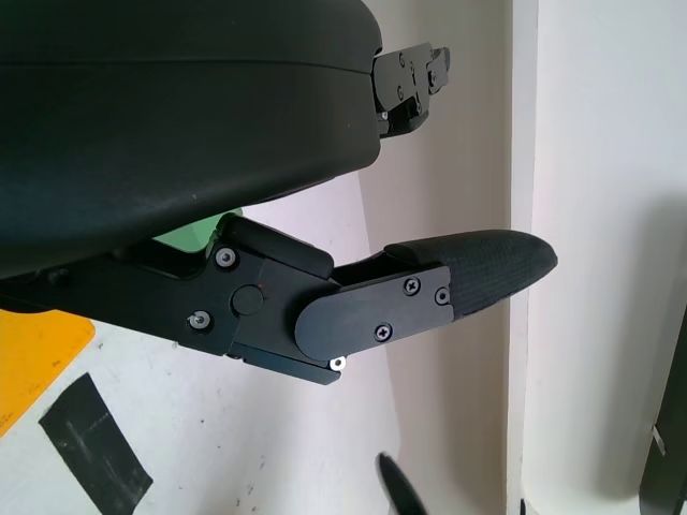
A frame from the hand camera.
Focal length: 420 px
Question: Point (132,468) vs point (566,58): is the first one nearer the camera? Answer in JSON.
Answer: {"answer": true}

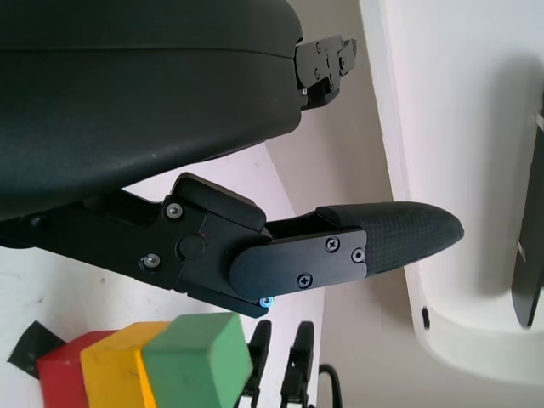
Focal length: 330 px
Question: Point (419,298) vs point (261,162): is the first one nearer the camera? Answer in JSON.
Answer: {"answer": false}

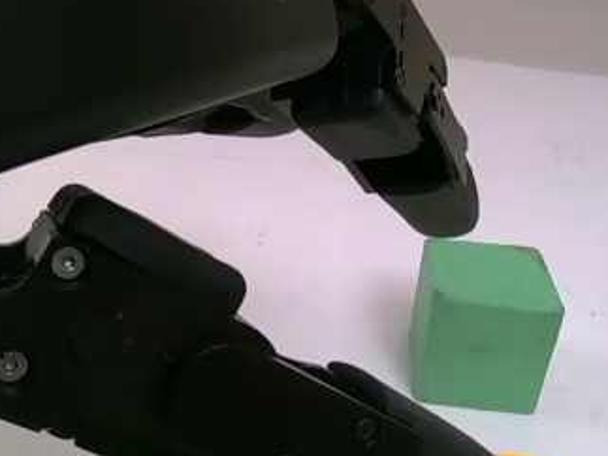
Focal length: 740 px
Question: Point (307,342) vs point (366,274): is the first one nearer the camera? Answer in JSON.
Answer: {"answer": true}

